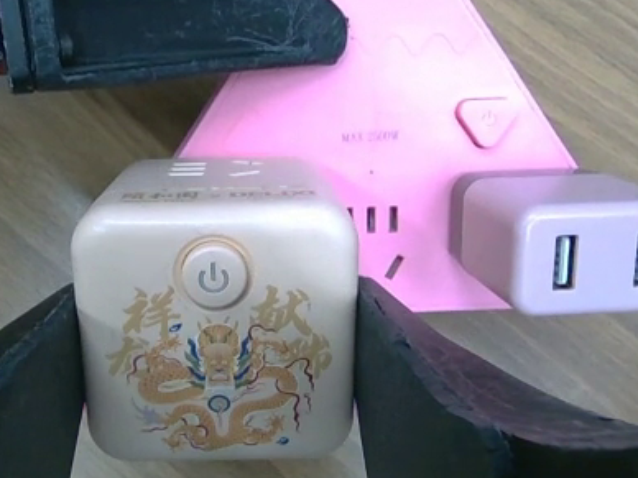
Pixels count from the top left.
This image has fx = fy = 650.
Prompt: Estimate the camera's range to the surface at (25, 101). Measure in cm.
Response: 20 centimeters

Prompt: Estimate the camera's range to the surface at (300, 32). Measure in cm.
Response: 14 centimeters

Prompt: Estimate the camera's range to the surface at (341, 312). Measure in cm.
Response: 13 centimeters

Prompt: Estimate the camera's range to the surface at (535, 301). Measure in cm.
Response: 15 centimeters

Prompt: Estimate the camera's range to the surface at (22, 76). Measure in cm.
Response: 11 centimeters

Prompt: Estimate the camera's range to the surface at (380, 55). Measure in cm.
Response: 17 centimeters

